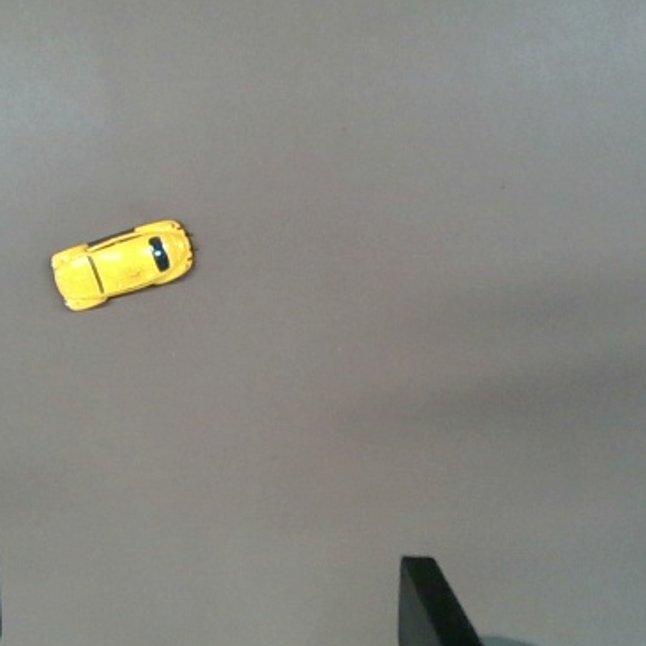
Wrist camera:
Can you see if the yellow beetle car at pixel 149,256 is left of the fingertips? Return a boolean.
true
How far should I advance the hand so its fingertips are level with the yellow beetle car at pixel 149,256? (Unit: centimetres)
34.7 centimetres
